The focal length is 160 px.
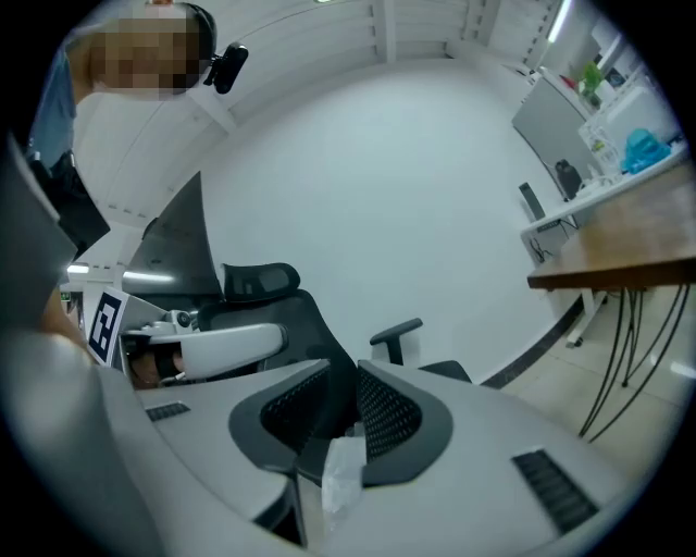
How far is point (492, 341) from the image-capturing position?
2.132 ft

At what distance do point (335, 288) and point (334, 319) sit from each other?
0.154m

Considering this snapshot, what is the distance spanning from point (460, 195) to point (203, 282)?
125.3 cm

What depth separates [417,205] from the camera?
763 mm

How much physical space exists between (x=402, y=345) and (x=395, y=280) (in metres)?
0.321

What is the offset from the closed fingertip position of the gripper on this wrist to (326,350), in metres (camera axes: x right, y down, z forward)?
(-0.076, 0.250, 0.527)

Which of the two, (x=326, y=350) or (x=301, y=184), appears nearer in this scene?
(x=326, y=350)

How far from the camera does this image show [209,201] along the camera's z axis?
101.7cm

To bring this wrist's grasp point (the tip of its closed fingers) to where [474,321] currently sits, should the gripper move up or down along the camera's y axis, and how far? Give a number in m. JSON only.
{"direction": "down", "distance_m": 0.169}

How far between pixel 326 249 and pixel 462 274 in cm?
69.5

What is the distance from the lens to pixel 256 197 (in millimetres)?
937

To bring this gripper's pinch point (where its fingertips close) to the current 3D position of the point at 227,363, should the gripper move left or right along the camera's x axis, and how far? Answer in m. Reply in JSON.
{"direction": "left", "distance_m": 0.075}

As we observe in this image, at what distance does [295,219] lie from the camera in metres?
0.876

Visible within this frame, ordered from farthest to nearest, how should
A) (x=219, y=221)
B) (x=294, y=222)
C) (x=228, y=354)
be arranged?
(x=219, y=221) > (x=294, y=222) > (x=228, y=354)

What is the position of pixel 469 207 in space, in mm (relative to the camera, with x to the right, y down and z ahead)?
(644, -368, 707)

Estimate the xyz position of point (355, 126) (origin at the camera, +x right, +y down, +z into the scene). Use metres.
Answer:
(0.053, -0.987, 0.850)

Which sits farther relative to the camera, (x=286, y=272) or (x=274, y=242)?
(x=274, y=242)

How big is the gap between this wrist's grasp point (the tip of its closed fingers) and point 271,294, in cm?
59.3

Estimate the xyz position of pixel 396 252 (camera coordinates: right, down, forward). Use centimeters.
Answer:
(23.9, -11.6, 77.1)

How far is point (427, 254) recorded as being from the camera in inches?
29.23

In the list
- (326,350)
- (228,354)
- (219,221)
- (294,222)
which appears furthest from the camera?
(219,221)

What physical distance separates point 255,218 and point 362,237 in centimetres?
69.5

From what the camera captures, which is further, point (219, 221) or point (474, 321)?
point (219, 221)

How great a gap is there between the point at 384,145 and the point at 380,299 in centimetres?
89.9

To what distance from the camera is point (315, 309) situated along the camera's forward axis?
2.506 ft

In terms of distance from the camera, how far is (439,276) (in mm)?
726

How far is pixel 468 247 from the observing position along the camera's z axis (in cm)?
70.4
